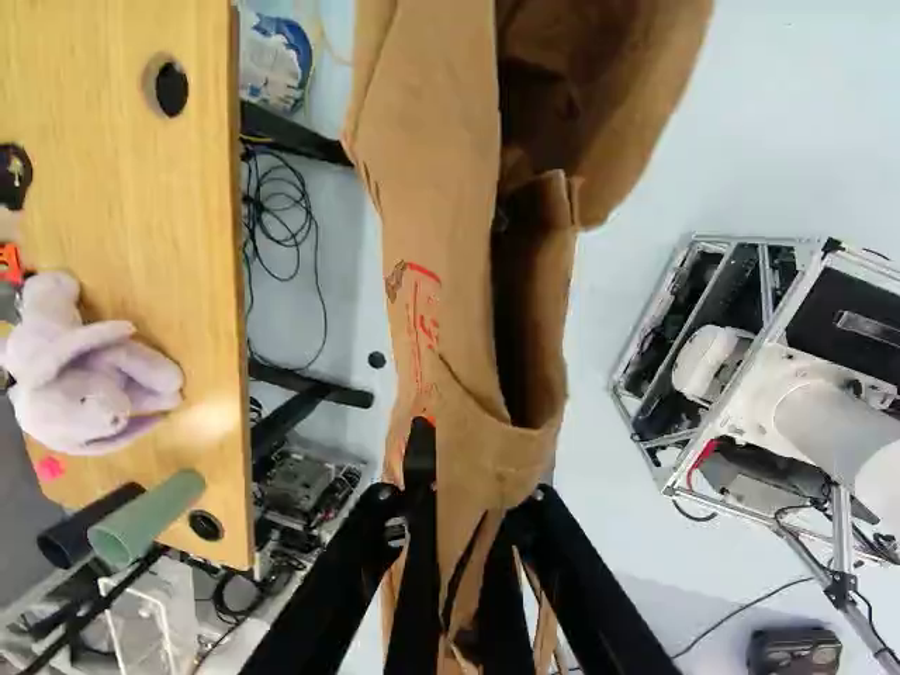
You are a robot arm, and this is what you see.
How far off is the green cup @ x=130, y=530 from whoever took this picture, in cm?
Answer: 53.5 cm, roughly.
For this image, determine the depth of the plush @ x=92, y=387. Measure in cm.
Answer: Its depth is about 48.7 cm.
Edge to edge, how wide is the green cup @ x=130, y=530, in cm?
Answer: My estimate is 7.2 cm.
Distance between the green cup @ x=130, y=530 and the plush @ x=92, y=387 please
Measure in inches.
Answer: I'd say 9.7 in.
